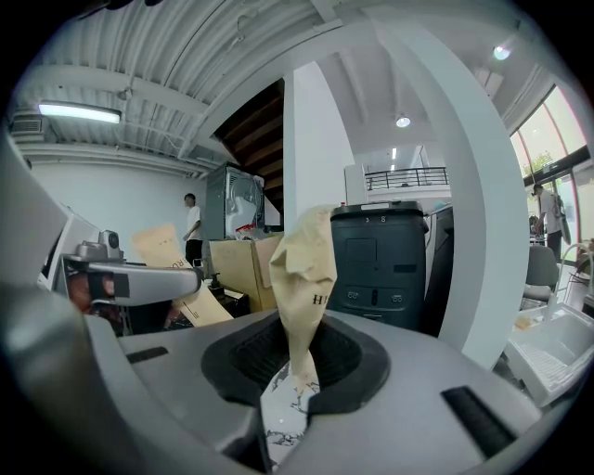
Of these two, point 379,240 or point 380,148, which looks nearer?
point 379,240

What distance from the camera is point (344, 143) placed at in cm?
222.8

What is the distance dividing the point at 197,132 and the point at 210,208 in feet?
3.871

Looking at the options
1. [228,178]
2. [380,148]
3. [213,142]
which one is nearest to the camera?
[228,178]

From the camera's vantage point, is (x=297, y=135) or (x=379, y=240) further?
(x=297, y=135)

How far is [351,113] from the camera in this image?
3.440m

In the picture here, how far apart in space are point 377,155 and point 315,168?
5294 millimetres

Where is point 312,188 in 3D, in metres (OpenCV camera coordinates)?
(0.089, -0.351, 0.960)

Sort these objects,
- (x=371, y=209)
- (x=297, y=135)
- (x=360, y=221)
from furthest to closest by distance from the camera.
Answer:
(x=297, y=135) → (x=360, y=221) → (x=371, y=209)

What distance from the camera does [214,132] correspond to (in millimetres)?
1585

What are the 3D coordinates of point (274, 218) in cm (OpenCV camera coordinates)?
(-54.5, -42.2, 294.2)

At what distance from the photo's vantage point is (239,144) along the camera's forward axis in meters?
1.830

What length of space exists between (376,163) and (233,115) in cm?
524.4

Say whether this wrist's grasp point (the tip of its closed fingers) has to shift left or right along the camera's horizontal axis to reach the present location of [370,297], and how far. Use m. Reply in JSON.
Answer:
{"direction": "right", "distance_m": 0.379}

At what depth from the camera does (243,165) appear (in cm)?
210.4

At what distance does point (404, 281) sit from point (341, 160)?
181.9cm

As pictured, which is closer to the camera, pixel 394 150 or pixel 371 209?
pixel 371 209

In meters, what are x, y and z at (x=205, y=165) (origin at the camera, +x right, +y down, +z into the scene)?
(-1.791, -1.384, 2.194)

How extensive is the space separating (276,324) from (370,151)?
605.5 cm

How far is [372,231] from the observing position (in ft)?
2.154

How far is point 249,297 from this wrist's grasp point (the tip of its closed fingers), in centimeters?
76.0

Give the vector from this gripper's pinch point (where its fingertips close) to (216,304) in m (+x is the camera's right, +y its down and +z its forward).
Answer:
(-0.082, 0.019, 0.023)

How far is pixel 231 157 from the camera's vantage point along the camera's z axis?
6.420 feet

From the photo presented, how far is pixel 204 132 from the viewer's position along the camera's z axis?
1.440 meters

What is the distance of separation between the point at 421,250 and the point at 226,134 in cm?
255.5

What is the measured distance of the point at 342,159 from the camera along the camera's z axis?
1874 millimetres

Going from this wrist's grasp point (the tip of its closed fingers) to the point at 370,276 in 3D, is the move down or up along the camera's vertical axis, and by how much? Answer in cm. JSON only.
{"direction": "down", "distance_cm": 14.5}
